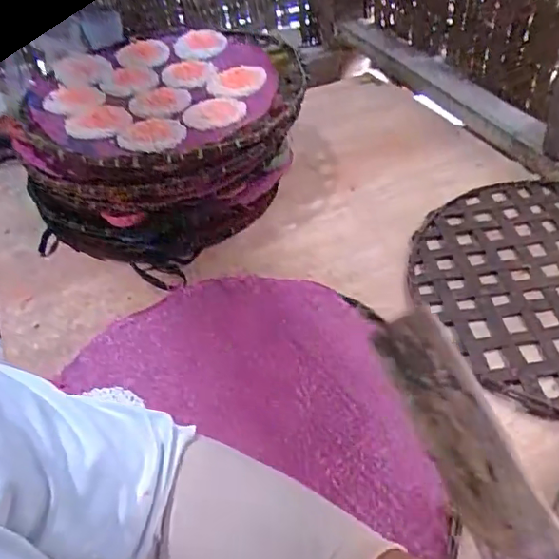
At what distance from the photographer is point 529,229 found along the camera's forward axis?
0.74 metres

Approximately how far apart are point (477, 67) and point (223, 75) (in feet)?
1.99

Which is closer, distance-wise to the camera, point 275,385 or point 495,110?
point 275,385

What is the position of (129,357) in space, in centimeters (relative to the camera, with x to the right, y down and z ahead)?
(-15.9, 8.3, 59.9)

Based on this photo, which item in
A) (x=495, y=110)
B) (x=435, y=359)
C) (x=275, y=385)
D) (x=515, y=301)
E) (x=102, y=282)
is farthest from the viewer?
(x=495, y=110)

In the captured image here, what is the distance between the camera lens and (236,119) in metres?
0.70

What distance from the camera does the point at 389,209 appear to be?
797mm

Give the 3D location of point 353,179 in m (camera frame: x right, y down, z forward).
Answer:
(0.111, -0.151, 0.850)

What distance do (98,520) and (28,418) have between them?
0.07 meters

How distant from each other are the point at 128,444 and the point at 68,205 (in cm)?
44.8

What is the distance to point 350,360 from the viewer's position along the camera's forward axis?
57.8cm

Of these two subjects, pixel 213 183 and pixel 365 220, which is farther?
pixel 365 220

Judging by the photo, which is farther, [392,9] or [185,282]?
[392,9]

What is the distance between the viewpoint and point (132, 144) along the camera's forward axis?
664 millimetres

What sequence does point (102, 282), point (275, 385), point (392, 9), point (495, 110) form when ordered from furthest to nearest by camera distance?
point (392, 9), point (495, 110), point (102, 282), point (275, 385)

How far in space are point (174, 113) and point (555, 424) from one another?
55.5 cm

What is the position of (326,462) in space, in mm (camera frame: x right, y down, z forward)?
(43, 165, 509)

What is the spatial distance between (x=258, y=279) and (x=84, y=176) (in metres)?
0.24

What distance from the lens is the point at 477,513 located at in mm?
182

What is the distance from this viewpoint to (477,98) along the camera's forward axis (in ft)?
3.44

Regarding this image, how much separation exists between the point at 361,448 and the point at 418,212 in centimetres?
38.8

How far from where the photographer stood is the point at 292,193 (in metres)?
0.79

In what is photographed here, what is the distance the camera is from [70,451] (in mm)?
305
